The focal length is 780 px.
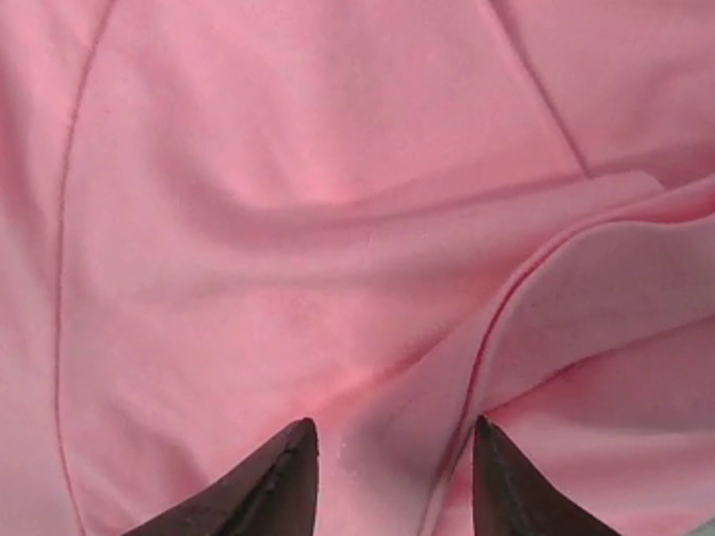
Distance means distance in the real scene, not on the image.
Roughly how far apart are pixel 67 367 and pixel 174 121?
0.08 metres

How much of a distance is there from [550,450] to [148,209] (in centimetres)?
10.4

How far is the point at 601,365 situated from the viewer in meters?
0.15

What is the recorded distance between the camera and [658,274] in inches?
5.56

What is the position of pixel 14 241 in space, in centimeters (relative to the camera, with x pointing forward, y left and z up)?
(19.8, 8.4, 0.6)

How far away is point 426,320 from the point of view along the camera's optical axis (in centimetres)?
16.7

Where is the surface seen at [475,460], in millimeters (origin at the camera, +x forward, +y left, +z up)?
(132, -21, -33)

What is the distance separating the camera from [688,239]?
0.14m

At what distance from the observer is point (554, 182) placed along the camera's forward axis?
0.493ft

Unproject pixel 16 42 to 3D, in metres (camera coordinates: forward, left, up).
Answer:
(0.180, 0.074, 0.049)

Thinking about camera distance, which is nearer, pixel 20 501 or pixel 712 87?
pixel 712 87

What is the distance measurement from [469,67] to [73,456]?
15.0 centimetres

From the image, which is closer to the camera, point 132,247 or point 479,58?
point 479,58

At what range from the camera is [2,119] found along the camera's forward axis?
7.34 inches

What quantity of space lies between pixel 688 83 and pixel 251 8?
8.5cm

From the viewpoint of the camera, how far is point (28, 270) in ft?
0.66

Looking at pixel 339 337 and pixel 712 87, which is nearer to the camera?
pixel 712 87

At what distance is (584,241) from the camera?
0.464ft

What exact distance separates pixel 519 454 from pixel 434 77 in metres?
0.07

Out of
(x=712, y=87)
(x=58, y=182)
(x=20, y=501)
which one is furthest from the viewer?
(x=20, y=501)

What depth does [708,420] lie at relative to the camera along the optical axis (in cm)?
14.6

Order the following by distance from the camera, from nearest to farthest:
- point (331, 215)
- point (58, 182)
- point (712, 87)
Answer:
point (712, 87) < point (331, 215) < point (58, 182)

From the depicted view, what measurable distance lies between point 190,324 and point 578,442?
9.5 cm
